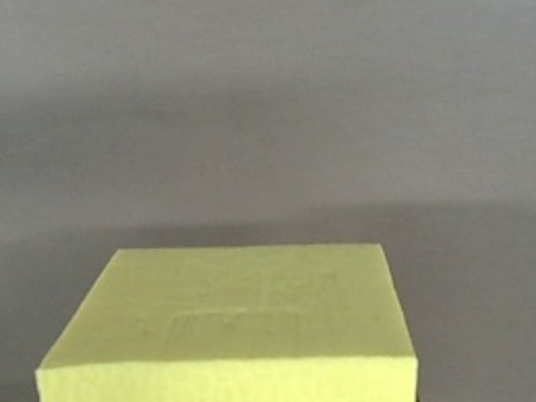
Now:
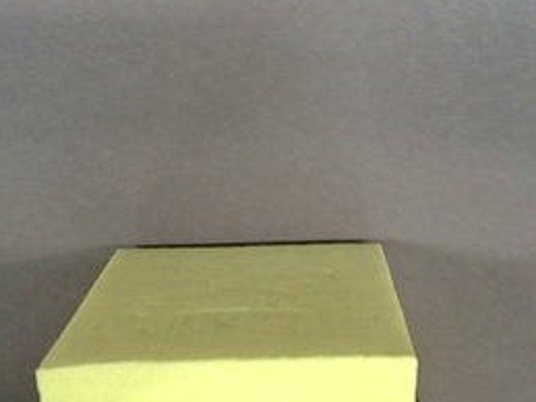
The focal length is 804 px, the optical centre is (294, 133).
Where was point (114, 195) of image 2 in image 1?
out of view
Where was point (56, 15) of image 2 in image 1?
out of view
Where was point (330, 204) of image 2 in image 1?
out of view
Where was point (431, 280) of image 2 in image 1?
out of view
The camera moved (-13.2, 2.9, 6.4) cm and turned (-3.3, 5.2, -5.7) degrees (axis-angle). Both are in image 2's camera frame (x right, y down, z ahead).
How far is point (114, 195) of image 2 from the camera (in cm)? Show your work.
Match in image 1: out of view, so can't triangulate
Estimated depth: about 18.7 cm
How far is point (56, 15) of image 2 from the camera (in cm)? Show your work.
Match in image 1: out of view, so can't triangulate
Estimated depth: about 18.0 cm
